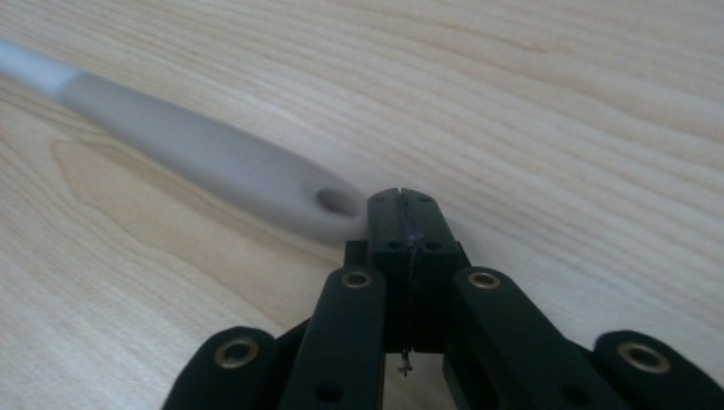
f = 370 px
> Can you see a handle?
yes
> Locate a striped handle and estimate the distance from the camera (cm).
no striped handle visible
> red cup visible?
no
